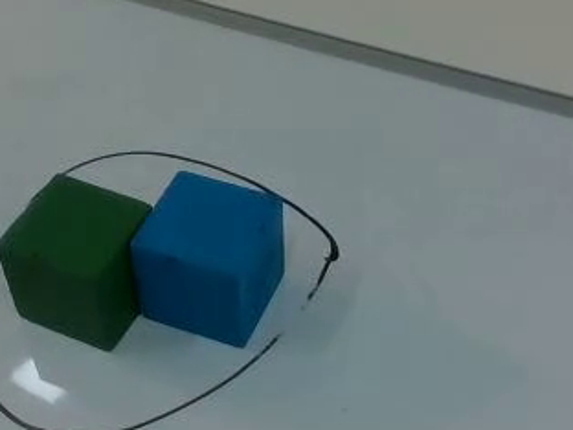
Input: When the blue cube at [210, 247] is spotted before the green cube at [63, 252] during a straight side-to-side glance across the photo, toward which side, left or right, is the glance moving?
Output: Left
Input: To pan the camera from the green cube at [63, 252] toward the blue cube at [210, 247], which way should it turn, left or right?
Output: Right
